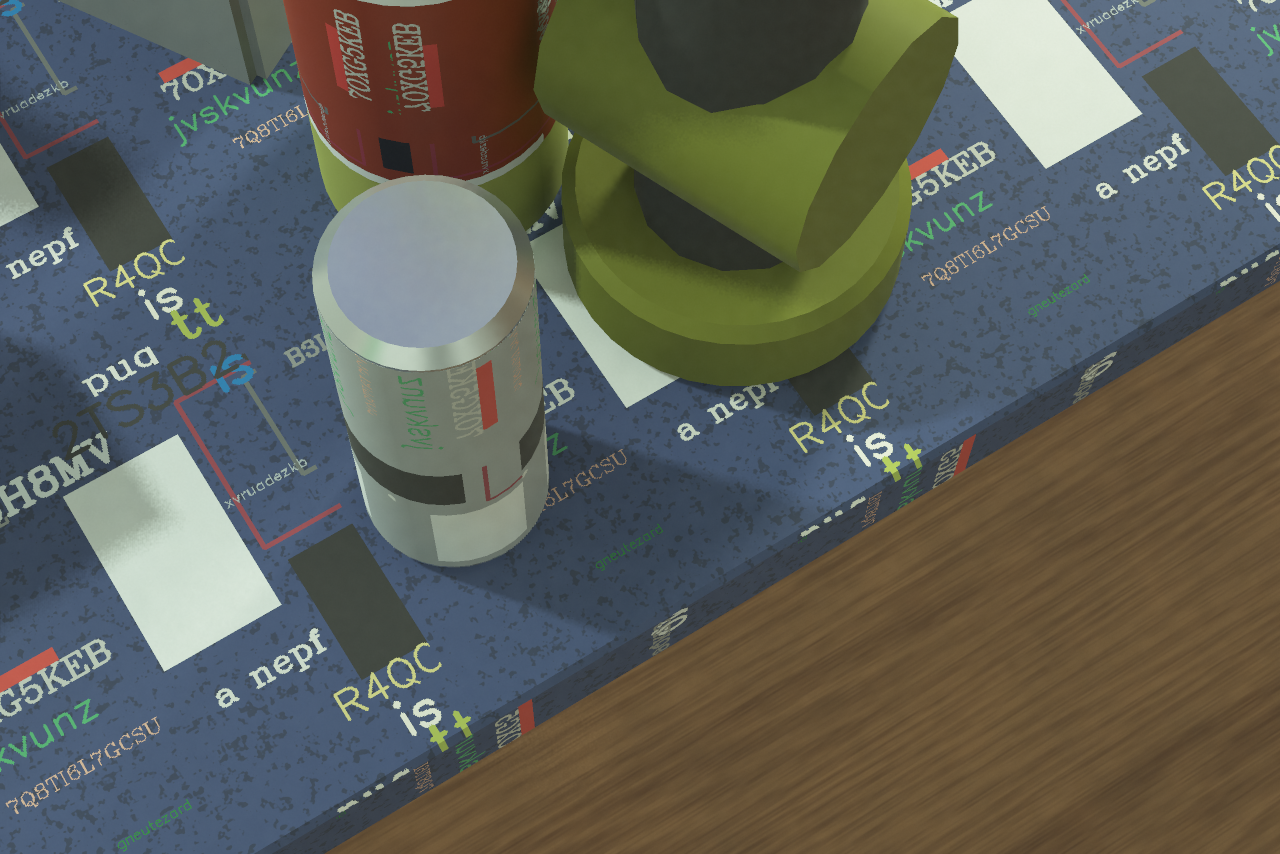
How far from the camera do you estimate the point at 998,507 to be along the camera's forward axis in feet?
5.664

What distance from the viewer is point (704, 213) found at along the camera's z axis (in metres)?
0.667

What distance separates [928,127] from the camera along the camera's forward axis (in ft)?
2.471

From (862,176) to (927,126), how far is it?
116 mm

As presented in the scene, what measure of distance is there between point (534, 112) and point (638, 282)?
0.183ft

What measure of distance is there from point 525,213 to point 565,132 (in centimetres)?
2.7

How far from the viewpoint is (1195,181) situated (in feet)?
2.447

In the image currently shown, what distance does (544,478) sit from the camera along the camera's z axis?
681 millimetres

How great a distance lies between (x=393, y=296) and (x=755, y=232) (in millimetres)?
108

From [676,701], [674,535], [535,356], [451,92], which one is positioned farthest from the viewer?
[676,701]

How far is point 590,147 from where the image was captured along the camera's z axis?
709 millimetres

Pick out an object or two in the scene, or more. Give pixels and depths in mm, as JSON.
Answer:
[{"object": "can", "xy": [437, 365], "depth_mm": 572}]

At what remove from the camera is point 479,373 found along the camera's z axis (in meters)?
0.582

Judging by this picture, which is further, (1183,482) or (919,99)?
(1183,482)

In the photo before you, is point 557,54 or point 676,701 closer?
point 557,54

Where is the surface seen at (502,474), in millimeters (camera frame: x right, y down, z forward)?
(-36, 12, 641)

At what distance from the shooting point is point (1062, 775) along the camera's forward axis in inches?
64.77

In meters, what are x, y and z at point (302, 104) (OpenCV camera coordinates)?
(-0.104, -0.099, 0.755)
